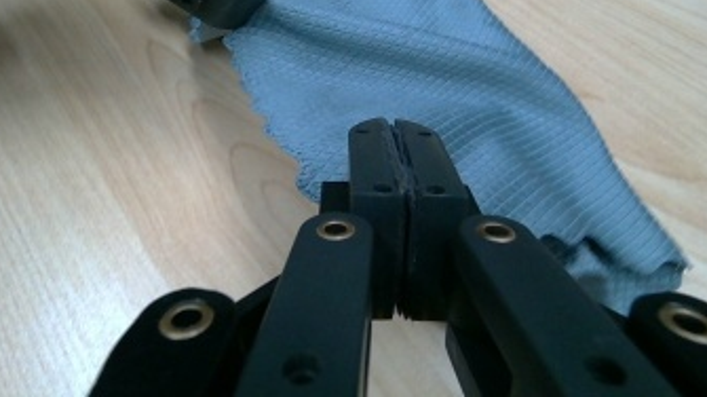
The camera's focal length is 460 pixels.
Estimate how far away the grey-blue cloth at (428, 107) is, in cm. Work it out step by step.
Actual size: about 15.0 cm
Opposite edges: (231, 34), (621, 178)
Apparent size = sqrt((621 - 231)^2 + (178 - 34)^2) = 416 px
Depth = focal length * actual size / apparent size = 460 * 15.0 / 416 = 16.6 cm
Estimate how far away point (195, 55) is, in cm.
20.8
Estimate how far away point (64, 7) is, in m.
0.228
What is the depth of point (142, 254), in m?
0.156
